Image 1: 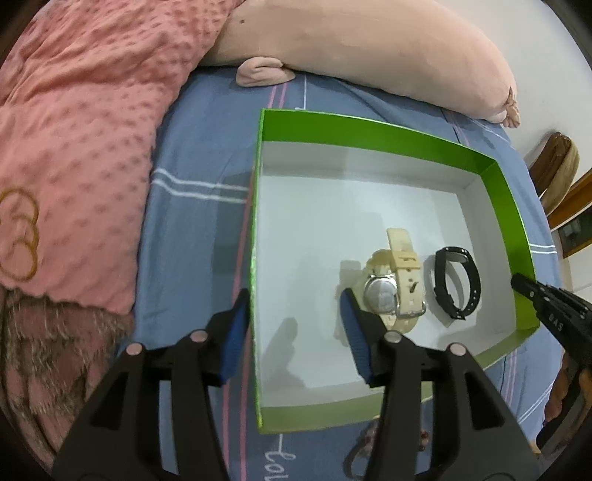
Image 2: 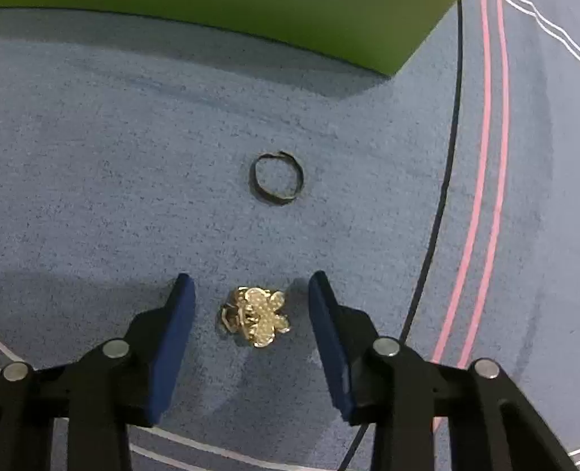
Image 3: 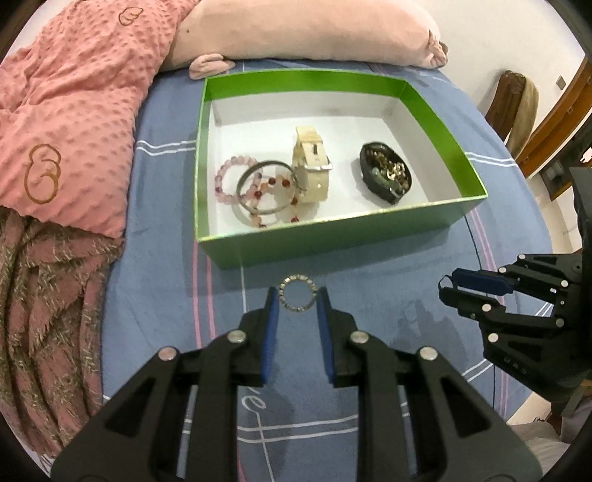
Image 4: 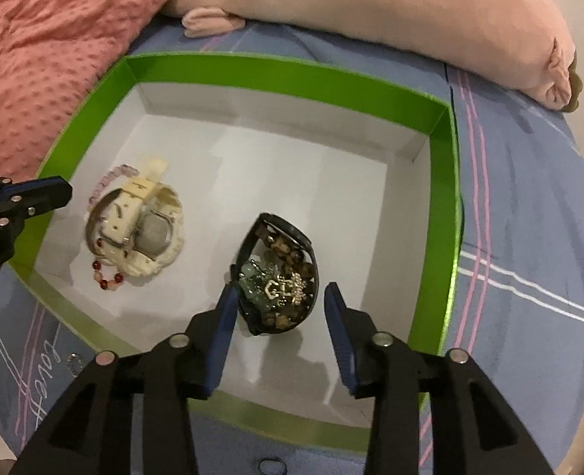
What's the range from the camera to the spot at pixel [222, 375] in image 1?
~6.5 cm
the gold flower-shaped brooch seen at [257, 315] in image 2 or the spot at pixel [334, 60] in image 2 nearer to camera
the gold flower-shaped brooch seen at [257, 315] in image 2
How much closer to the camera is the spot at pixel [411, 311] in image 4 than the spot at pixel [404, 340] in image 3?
5.5 cm
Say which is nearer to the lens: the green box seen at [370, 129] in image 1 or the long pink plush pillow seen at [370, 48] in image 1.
the green box
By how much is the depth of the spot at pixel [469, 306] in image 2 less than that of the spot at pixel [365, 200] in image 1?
7.1 cm
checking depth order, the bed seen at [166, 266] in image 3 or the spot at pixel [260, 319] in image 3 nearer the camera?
the spot at pixel [260, 319] in image 3
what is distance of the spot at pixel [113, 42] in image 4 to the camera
~23.0 cm
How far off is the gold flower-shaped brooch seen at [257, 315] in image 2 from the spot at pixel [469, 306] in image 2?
~10.0 cm
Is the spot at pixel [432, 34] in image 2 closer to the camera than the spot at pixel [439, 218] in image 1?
yes
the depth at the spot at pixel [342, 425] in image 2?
~13.5 cm
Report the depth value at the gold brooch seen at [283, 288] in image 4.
~15.4 cm
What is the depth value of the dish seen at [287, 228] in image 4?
~15.3 cm
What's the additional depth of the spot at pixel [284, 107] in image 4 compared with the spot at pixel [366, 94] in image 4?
~3.4 cm
